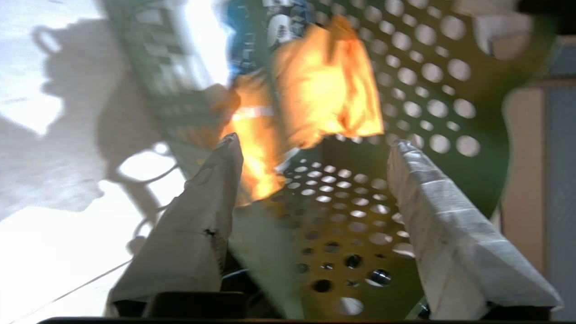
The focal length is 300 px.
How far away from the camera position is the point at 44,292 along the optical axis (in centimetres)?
37.8

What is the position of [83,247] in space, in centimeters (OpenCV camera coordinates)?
(-27.9, 11.7, 39.8)

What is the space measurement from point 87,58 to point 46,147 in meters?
0.126

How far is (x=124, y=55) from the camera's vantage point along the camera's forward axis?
1.347 feet

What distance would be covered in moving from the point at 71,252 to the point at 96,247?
1.12 inches

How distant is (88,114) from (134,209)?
0.474ft

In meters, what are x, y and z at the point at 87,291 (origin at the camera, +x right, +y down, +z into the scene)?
(-0.278, 0.179, 0.401)

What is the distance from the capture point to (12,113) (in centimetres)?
35.4

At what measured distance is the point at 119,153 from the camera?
16.26 inches

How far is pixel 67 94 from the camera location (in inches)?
14.94

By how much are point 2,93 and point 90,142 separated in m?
0.102

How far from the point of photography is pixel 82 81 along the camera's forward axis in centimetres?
38.6

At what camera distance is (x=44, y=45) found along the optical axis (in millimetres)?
365

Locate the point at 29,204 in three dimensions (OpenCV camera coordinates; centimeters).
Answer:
(-32.4, 5.4, 36.6)

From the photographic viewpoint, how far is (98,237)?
1.330 ft

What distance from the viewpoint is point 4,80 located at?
0.348 metres

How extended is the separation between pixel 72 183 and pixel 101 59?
0.559 feet
